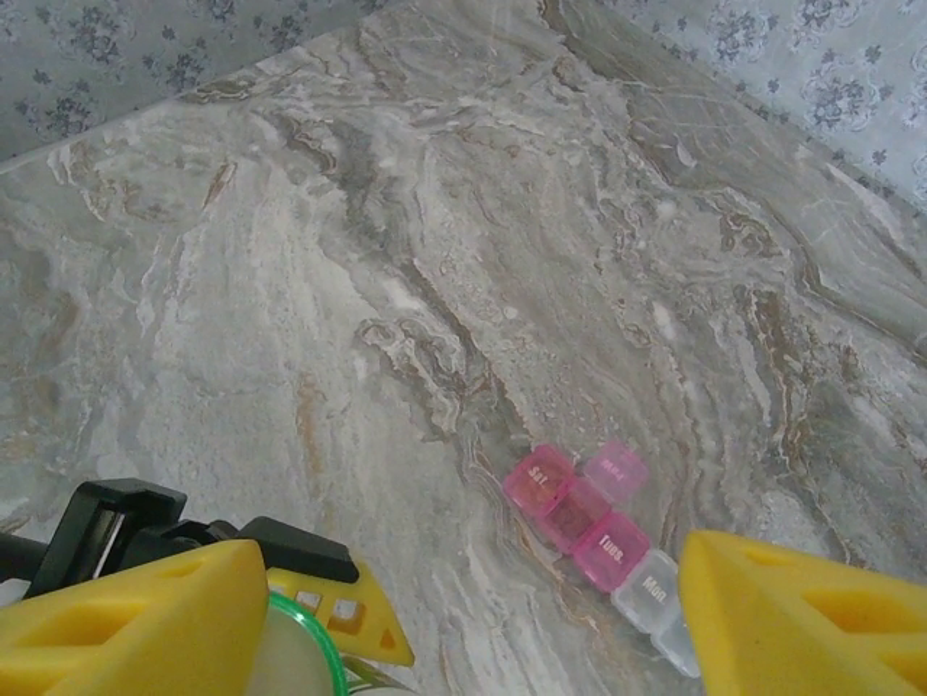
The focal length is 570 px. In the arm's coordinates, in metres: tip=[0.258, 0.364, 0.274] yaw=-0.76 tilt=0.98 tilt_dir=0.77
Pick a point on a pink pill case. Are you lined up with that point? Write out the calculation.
Pink pill case: at (597, 535)
Going straight down, the gripper lands at: (445, 650)
Error right in the image ≈ 0.086 m
Error up in the image ≈ 0.055 m
Image right, in the arm's axes = (cos(yaw), sin(yaw)) = (cos(-0.76), sin(-0.76)) = (0.725, -0.689)
Image up, in the arm's axes = (-sin(yaw), cos(yaw)) = (0.689, 0.725)
Move = error right × image right + error up × image up = 0.086 × (0.725, -0.689) + 0.055 × (0.689, 0.725) = (0.100, -0.019) m
Goal = tip + move = (0.258, 0.364) + (0.100, -0.019) = (0.358, 0.345) m
Length of the move = √(0.100² + (-0.019)²) = 0.102 m
Lined up (within 0.02 m)? 0.102 ≥ 0.02, so no
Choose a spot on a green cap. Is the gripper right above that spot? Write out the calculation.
Green cap: at (301, 638)
Going straight down, the gripper lands at: (445, 650)
Error right in the image ≈ -0.038 m
Error up in the image ≈ -0.008 m (as if seen from straight overhead; perspective puts the point's pixel above the landing spot)
Image right, in the arm's axes = (cos(yaw), sin(yaw)) = (cos(-0.76), sin(-0.76)) = (0.725, -0.689)
Image up, in the arm's axes = (-sin(yaw), cos(yaw)) = (0.689, 0.725)
Move = error right × image right + error up × image up = -0.038 × (0.725, -0.689) + (-0.008) × (0.689, 0.725) = (-0.033, 0.020) m
Goal = tip + move = (0.258, 0.364) + (-0.033, 0.020) = (0.225, 0.384) m
Length of the move = √((-0.033)² + 0.020²) = 0.039 m
Lined up (within 0.02 m)? 0.039 ≥ 0.02, so no
